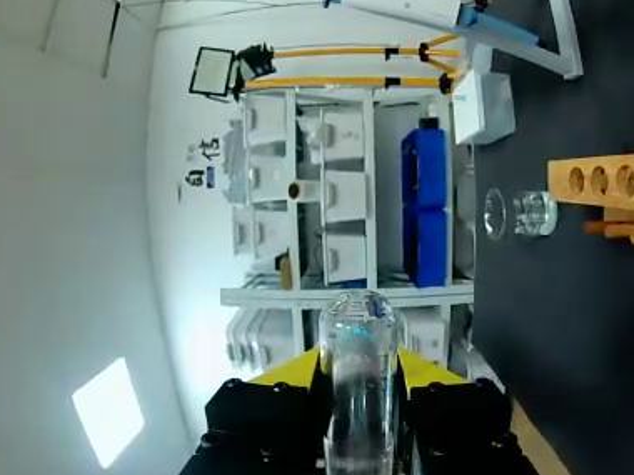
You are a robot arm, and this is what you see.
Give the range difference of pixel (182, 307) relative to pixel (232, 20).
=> About 1.1 feet further away.
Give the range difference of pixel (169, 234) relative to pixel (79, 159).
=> About 2.7 feet further away.
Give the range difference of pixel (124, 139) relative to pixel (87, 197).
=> About 1.1 feet further away.
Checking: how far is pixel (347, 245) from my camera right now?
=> It's roughly 6.3 feet from the lens.
